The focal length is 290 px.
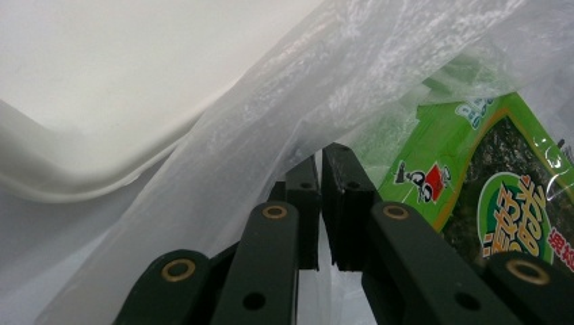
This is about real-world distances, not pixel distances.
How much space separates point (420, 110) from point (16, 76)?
0.14 meters

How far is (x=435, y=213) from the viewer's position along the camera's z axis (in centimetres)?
10.9

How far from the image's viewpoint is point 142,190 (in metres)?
0.09

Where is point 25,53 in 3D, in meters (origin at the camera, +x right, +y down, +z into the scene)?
(-0.080, -0.033, 0.089)

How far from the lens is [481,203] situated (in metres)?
0.12

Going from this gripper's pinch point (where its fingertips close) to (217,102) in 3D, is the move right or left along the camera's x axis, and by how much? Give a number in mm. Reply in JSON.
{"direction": "left", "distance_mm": 33}

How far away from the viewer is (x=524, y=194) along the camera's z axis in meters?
0.14

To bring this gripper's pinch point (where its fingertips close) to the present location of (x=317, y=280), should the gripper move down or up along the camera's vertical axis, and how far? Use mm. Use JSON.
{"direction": "down", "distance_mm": 36}

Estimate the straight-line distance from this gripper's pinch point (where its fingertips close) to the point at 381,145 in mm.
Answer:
26

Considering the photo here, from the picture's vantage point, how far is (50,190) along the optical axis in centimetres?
8.2

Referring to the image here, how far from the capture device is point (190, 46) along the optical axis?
0.357ft

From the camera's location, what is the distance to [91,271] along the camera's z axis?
8.2 cm

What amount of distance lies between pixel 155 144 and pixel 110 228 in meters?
0.03

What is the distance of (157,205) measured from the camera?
81 mm

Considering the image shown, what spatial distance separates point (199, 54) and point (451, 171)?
10.8 centimetres

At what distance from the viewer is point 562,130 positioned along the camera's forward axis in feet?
0.59

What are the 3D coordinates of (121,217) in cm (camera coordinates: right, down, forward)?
(-5.0, 1.6, 8.8)

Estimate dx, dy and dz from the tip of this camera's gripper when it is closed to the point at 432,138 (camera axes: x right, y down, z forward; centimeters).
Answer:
(4.8, -1.2, 0.6)

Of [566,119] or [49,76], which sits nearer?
[49,76]

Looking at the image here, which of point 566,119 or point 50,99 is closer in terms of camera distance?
point 50,99

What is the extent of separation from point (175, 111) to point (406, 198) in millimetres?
87

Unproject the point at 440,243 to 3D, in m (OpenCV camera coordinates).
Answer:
(0.031, 0.016, 0.058)

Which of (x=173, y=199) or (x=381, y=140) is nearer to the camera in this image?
(x=173, y=199)

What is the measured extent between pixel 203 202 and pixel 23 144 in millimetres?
50

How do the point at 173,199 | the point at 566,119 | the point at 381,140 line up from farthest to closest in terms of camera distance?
1. the point at 566,119
2. the point at 381,140
3. the point at 173,199

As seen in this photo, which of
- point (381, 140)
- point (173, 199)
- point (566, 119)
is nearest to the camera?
point (173, 199)

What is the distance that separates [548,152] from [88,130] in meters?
0.20
